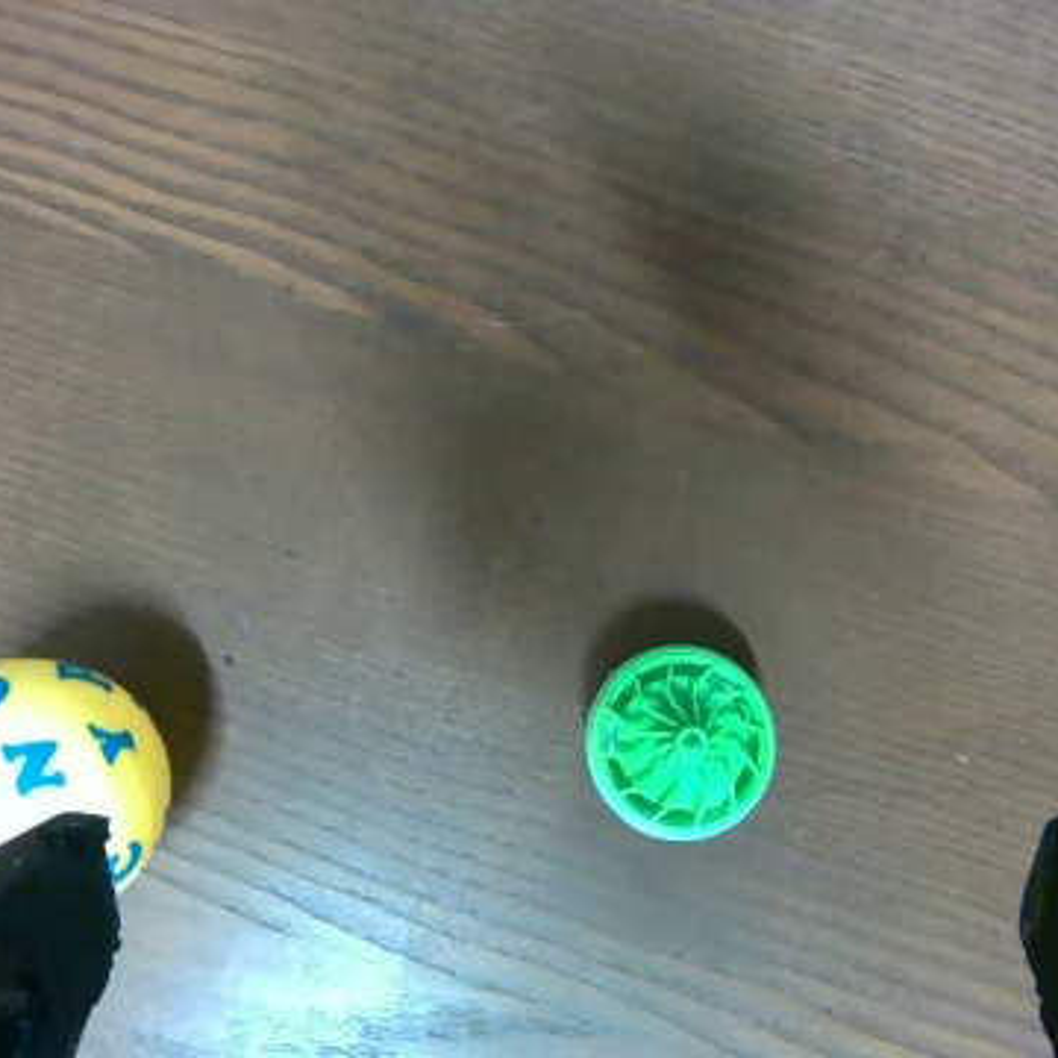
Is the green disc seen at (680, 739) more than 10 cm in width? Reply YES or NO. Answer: NO
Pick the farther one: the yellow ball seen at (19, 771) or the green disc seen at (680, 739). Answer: the green disc
